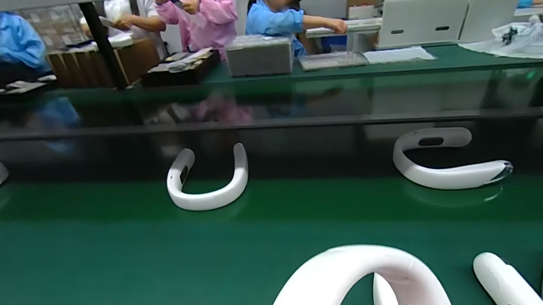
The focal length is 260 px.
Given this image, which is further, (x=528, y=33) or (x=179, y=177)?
(x=528, y=33)

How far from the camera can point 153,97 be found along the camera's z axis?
139.8cm

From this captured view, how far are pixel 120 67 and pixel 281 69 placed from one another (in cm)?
84.6

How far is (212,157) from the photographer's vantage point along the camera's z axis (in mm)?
2220

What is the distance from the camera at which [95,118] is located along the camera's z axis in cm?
133.9

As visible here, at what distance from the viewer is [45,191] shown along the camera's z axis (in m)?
0.82

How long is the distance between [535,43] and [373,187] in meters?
1.27

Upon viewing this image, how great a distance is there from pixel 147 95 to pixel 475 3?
1755mm

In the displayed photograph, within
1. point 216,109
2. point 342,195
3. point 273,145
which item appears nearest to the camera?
point 342,195

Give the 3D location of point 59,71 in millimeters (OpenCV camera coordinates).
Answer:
(-1225, -470, 1503)

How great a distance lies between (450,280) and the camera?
397mm

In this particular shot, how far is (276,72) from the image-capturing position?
4.376 ft

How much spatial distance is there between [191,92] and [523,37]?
1638 mm

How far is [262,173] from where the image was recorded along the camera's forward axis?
220.6 cm

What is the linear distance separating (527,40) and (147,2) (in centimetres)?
208.2

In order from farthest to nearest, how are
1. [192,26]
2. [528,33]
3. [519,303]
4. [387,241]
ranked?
[192,26] → [528,33] → [387,241] → [519,303]

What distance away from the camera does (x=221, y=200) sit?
57.1cm

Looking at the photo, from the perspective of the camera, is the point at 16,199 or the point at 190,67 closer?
the point at 16,199

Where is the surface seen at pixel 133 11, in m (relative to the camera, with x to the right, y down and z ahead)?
(-0.878, -0.897, 1.650)

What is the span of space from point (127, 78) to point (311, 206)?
130.5 cm

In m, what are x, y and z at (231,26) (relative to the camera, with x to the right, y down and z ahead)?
(-0.255, -0.807, 1.669)

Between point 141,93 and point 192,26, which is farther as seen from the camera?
point 192,26

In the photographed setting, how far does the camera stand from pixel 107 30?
5.503 feet
